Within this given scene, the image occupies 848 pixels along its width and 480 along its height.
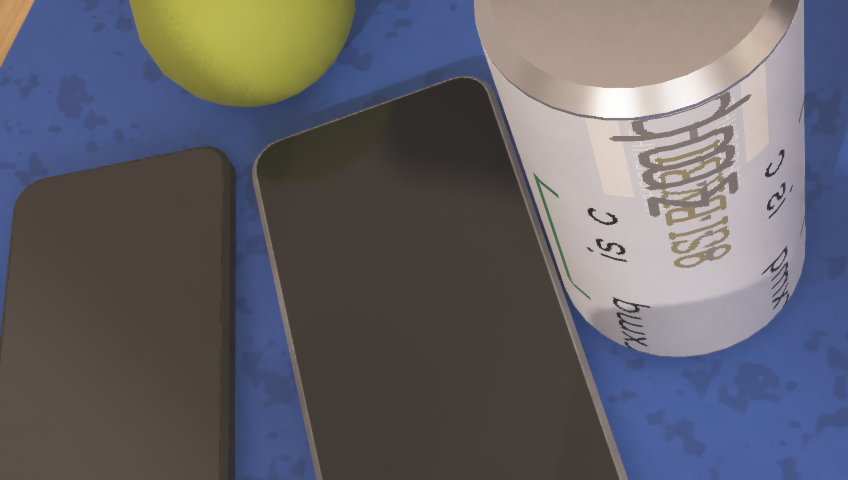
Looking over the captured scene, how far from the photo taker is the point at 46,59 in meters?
0.47

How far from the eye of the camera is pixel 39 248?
0.42 m

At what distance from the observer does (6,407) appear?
1.290 ft

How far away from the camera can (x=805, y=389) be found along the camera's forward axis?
347 mm

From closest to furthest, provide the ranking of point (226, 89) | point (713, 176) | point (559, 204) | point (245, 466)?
point (713, 176) → point (559, 204) → point (245, 466) → point (226, 89)

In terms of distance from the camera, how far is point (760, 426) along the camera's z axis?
345 millimetres

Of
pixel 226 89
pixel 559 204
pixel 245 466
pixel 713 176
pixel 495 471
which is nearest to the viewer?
pixel 713 176

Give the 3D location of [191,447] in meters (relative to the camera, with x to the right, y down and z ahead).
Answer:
(-0.064, 0.057, 0.372)

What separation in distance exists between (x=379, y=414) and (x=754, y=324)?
0.10 metres

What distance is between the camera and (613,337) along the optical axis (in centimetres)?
35.8

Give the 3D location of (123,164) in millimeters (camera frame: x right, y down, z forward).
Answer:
(-94, -24, 426)

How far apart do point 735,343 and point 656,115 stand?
0.370ft

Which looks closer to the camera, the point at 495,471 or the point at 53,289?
the point at 495,471

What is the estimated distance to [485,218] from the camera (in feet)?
1.26

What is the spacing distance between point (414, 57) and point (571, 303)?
4.04 inches

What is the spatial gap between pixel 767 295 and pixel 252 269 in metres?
0.15

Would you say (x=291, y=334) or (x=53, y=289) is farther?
(x=53, y=289)

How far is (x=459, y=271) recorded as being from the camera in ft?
1.24

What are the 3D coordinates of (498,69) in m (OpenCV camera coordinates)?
(0.015, -0.034, 0.272)

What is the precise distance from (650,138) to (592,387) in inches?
4.18

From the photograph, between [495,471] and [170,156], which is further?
[170,156]

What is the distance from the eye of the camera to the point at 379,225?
0.39 m
